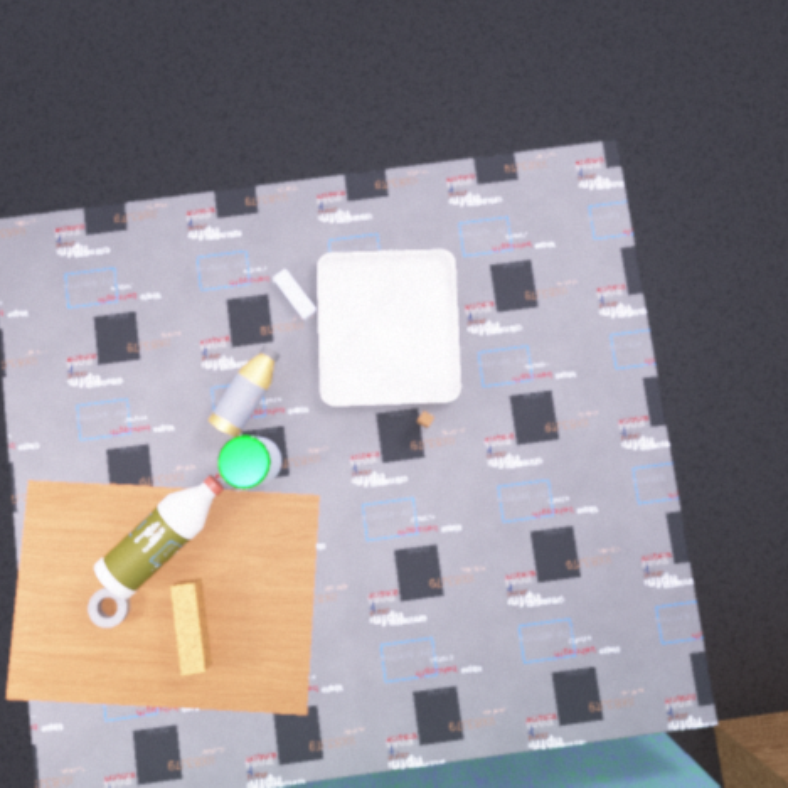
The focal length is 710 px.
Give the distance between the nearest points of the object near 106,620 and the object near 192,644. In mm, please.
76

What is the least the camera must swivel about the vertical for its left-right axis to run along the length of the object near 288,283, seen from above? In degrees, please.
53

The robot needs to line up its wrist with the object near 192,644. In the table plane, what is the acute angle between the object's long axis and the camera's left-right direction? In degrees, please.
81

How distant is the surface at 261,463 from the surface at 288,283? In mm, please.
293

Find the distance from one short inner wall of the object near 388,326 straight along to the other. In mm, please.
230

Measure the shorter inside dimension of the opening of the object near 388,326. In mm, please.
207

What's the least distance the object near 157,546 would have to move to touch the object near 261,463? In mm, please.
23

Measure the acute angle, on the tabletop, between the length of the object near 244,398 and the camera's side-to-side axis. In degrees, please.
59

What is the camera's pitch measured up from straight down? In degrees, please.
5

